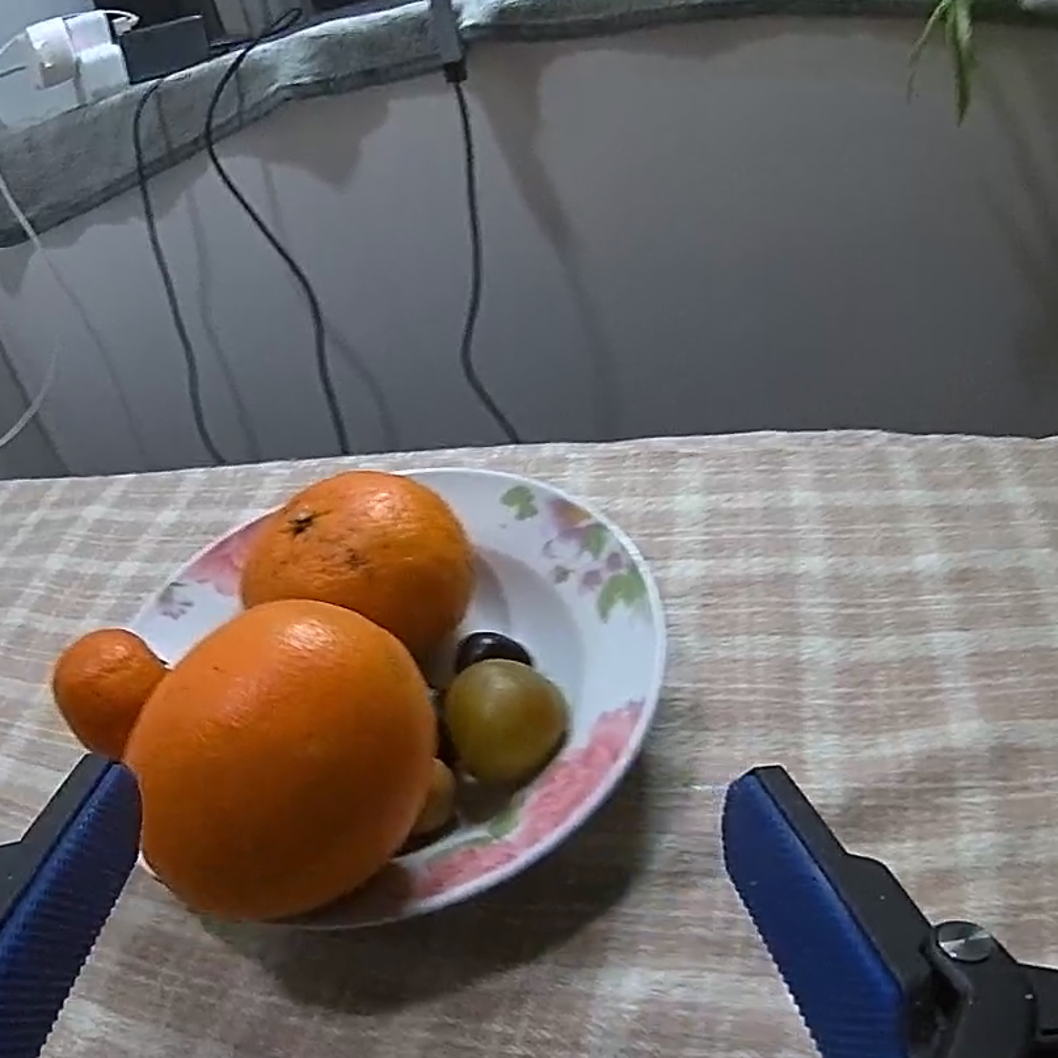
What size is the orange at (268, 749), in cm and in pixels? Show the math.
Actual size ≈ 6.1 cm
Edge pixels: (181, 662), (382, 863)
Apparent size = √((382 - 181)² + (863 - 662)²) = 284 px
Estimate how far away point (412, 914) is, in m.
0.167
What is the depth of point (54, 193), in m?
0.507
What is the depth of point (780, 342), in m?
0.467
